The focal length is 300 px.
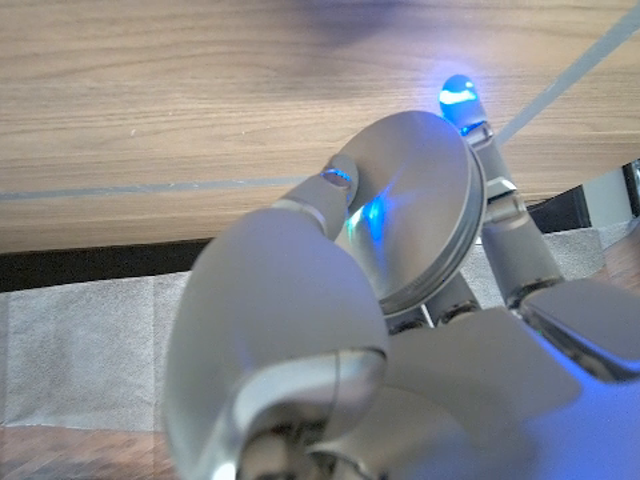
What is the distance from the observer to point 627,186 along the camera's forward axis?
62.04 inches

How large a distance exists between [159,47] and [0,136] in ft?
0.544

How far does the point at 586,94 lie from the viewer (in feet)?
0.740

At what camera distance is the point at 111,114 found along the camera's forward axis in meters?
0.216

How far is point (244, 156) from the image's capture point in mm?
284

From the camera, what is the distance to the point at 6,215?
0.386m

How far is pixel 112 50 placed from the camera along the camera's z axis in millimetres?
167

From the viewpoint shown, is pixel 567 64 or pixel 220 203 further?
pixel 220 203

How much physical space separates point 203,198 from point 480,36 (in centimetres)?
31.7

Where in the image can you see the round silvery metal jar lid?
(418, 200)

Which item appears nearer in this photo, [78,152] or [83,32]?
[83,32]

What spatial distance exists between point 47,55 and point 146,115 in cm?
5.6

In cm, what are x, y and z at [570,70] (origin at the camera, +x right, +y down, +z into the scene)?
(17.1, -10.6, 19.9)

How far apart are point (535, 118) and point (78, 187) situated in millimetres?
445

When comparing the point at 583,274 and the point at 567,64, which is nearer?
the point at 567,64

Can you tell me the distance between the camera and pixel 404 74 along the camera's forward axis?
19.4 centimetres

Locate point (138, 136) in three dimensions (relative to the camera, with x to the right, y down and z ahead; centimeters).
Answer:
(-14.2, -7.4, 24.3)

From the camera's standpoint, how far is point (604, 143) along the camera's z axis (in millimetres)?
307
